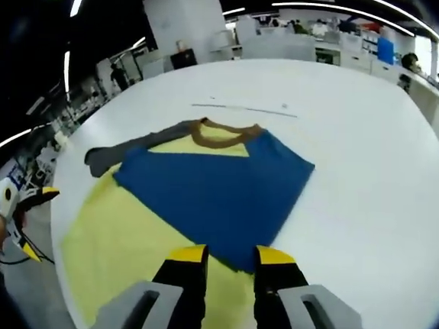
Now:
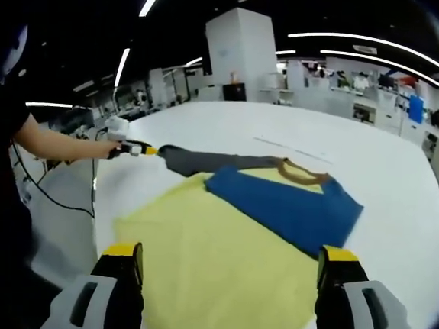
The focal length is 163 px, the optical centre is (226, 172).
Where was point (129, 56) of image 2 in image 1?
[71, 59]
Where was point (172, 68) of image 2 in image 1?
[119, 54]
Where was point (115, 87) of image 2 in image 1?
[67, 92]
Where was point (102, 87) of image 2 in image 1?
[53, 98]
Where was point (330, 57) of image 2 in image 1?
[284, 9]
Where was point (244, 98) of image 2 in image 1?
[194, 63]
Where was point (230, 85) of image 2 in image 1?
[177, 54]
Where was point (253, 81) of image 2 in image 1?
[202, 44]
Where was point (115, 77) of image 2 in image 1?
[64, 83]
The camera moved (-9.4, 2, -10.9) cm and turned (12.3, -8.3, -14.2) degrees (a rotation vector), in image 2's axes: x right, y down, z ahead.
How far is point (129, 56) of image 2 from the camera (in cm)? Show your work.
Match in image 1: (71, 59)
Lens distortion: too large to triangulate
Depth by eye ≈ 351.2 cm
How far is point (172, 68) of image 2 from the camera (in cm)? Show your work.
Match in image 1: (119, 54)
Lens distortion: too large to triangulate
Depth by eye ≈ 481.1 cm
